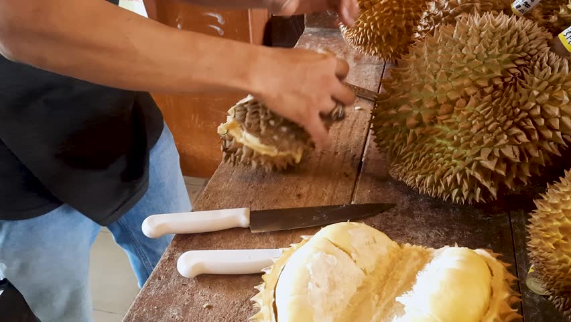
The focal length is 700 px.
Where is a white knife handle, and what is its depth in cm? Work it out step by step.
Pixel: (195, 221)
Opposite edges: (141, 227), (248, 216)
Size in pixels = √((248 − 141)² + (227 − 216)²) = 108 px
True size ≈ 12.3 cm
Depth = focal length × true size / size in pixels = 700 × 12.3 / 108 = 79.7 cm
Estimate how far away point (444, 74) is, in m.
0.791
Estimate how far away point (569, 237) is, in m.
0.669
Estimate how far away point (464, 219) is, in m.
0.822
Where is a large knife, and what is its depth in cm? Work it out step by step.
Pixel: (257, 219)
Opposite edges: (142, 225), (393, 205)
Size in pixels = √((393 − 142)² + (225 − 205)²) = 252 px
True size ≈ 29.0 cm
Depth = focal length × true size / size in pixels = 700 × 29.0 / 252 = 80.6 cm
